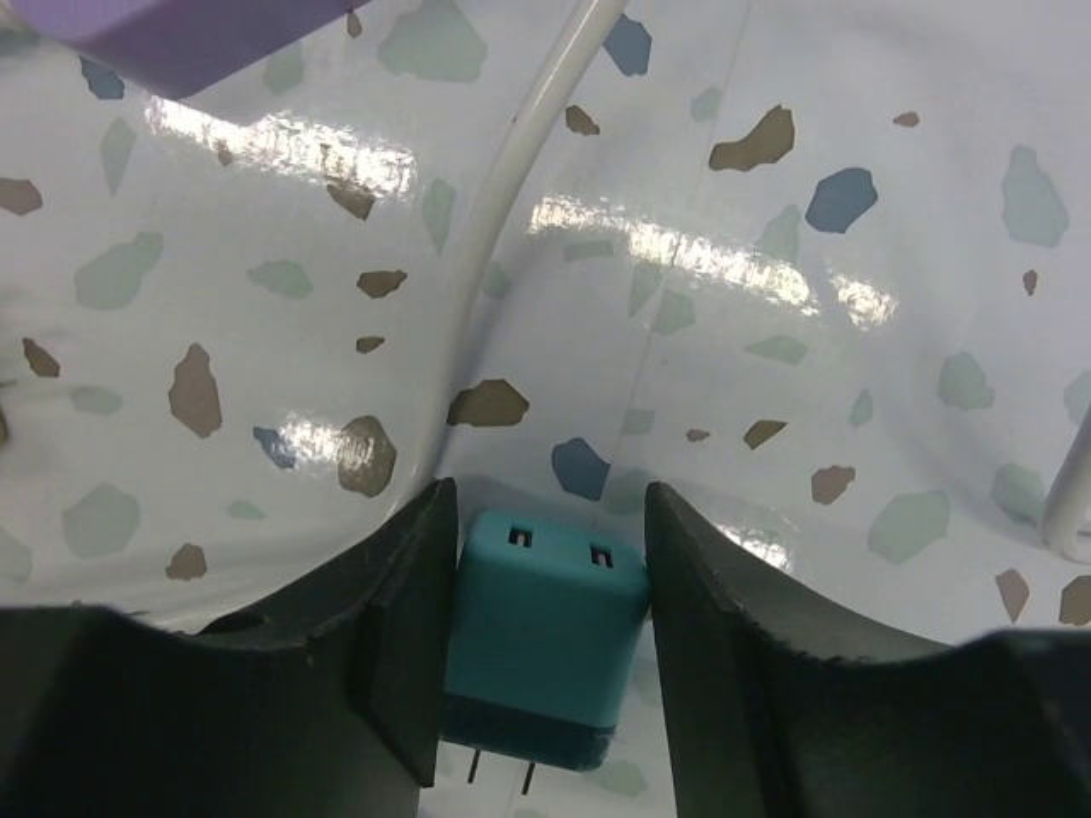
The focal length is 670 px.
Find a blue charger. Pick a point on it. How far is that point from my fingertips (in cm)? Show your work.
Where the fingertips would meet: pixel (552, 500), depth ≈ 14.9 cm
Blue charger: pixel (551, 597), depth ≈ 13.1 cm
Ahead = object depth - fingertip depth = 13.1 - 14.9 = -1.8 cm
Right of the fingertips ≈ 0.0 cm
Down from the fingertips ≈ 1.7 cm
Straight-line distance = √(ahead² + right² + down²) = √((-1.8)² + 0.0² + 1.7²) = 2.5 cm
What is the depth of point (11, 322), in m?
0.148
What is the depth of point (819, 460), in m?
0.154
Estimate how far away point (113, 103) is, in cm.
13.9
